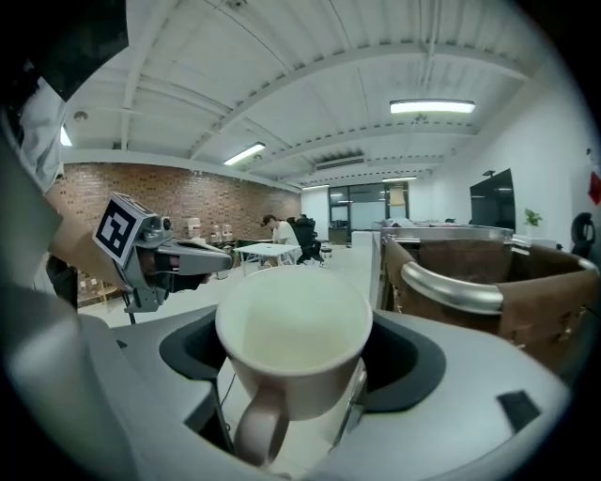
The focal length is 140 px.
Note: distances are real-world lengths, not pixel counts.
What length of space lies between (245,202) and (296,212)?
287.3 centimetres

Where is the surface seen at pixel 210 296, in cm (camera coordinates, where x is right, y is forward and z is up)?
(-144.3, 208.8, -97.5)

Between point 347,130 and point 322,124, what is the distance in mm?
572

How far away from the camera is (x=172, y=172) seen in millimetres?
2318

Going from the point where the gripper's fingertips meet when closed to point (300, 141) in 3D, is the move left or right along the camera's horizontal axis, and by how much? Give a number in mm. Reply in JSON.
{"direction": "right", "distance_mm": 115}

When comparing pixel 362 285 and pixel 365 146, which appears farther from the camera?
pixel 365 146

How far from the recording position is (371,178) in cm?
484.1

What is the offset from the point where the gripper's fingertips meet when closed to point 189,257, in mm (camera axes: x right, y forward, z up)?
(-130, 50, 28)

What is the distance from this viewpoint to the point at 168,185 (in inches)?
90.29

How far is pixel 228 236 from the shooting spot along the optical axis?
3342 millimetres

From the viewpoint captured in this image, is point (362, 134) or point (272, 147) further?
point (272, 147)

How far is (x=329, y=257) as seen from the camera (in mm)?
4130

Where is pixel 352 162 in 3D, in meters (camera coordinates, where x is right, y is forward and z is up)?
(1.511, 3.385, 2.060)

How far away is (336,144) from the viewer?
264.4 centimetres

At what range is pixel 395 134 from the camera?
1998 mm

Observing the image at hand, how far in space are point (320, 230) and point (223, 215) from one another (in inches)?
160.49

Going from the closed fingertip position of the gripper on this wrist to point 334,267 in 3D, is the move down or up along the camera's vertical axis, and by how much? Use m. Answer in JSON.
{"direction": "down", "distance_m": 0.635}

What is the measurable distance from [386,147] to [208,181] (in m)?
4.609

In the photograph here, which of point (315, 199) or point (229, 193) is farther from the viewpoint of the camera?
point (315, 199)

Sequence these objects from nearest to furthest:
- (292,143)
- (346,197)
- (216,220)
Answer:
(292,143), (216,220), (346,197)

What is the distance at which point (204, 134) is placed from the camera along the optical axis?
83.71 inches

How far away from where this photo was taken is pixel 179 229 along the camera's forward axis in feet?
8.502

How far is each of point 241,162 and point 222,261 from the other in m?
4.495

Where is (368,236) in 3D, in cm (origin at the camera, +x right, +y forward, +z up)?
(274.3, 502.9, 9.4)

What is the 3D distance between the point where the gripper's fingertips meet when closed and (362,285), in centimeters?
258.2

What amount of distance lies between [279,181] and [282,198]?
699 mm

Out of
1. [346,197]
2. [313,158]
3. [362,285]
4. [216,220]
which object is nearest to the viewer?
[362,285]
